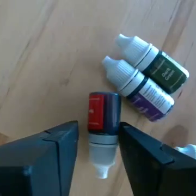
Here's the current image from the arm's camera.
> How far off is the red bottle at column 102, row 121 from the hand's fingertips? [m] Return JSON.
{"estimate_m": 0.014}
